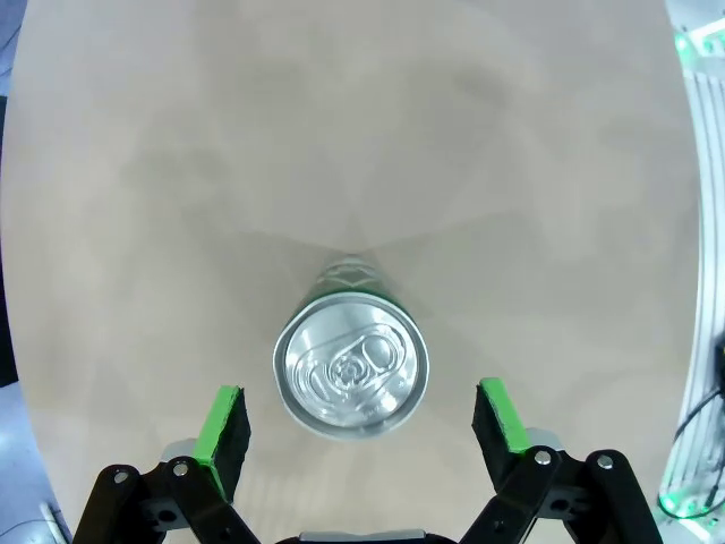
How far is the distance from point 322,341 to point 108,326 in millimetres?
223

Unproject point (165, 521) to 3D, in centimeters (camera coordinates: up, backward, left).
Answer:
(-6.5, -8.8, 5.2)

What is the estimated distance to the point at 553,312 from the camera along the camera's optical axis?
26.3 centimetres

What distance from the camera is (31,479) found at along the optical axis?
1.254m

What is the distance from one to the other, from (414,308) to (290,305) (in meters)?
0.080

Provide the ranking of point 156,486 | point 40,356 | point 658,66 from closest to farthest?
point 156,486 < point 658,66 < point 40,356

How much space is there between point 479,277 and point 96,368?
11.57 inches

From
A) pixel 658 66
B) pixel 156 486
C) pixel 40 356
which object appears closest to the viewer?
pixel 156 486

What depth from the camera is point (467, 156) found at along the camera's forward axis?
0.251 metres

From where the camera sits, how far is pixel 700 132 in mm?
368

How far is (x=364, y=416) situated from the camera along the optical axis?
0.136m

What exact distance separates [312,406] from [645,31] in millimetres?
367

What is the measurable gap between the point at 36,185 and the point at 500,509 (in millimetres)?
367

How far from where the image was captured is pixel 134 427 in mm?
277

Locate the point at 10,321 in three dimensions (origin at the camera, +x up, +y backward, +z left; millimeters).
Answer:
(-37, -268, 311)

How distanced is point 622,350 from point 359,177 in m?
0.233

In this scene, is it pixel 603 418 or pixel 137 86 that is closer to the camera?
pixel 137 86

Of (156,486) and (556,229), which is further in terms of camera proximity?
(556,229)

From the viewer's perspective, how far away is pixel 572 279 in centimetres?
26.0

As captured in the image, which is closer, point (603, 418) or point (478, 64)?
point (478, 64)

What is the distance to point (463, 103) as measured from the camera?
0.810 ft

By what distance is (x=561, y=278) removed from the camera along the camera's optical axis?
0.852ft

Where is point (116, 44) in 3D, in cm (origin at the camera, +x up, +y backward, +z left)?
(18.2, -24.2, 19.0)
